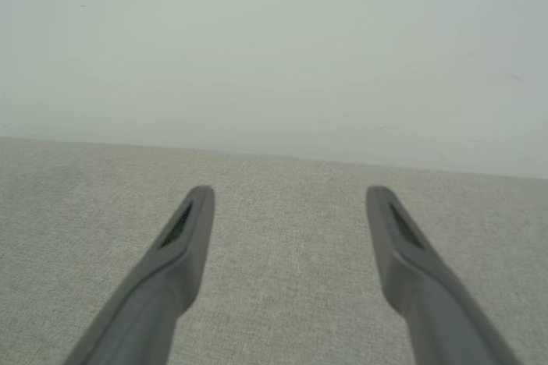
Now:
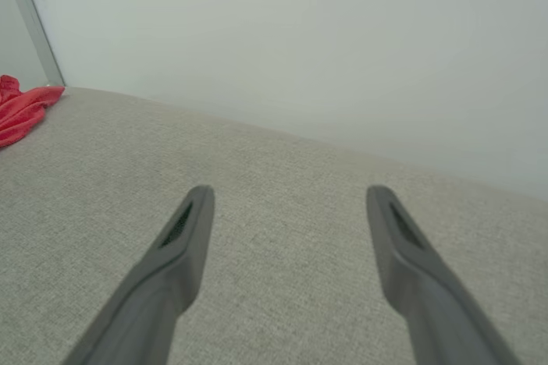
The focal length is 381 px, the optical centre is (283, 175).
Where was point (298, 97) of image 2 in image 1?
[156, 119]
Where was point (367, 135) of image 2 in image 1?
[216, 141]
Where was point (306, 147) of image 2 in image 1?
[159, 152]
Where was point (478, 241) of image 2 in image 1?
[267, 184]
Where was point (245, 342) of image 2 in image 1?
[117, 259]
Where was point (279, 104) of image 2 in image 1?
[141, 127]
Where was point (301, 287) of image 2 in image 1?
[152, 226]
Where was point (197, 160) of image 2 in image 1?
[71, 171]
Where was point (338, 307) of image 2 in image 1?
hidden
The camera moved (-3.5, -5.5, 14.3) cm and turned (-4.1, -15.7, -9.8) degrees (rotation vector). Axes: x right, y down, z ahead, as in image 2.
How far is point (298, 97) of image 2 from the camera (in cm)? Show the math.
Match in image 1: (156, 119)
Lens distortion: small
With the camera's turn undone = (156, 119) rotated by (4.1, 15.7, 9.8) degrees = (276, 83)
Disparity in x = 276 - 298 = -22 px
Pixels from centre = 276 - 283 = -7 px
Depth = (focal length * move right - pixels from centre * move ahead) / disparity = (381 * (-3.5) - (-7) * 14.3) / (-22) = (-1333.5 - (-100.1)) / (-22) = -1233.4 / (-22) = 56.1 cm
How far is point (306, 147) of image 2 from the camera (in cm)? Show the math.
Match in image 1: (159, 152)
Lens distortion: small
With the camera's turn undone = (159, 152) rotated by (4.1, 15.7, 9.8) degrees = (274, 115)
Disparity in x = 274 - 306 = -32 px
Pixels from centre = 274 - 283 = -9 px
Depth = (focal length * move right - pixels from centre * move ahead) / disparity = (381 * (-3.5) - (-9) * 14.3) / (-32) = (-1333.5 - (-128.7)) / (-32) = -1204.8 / (-32) = 37.6 cm
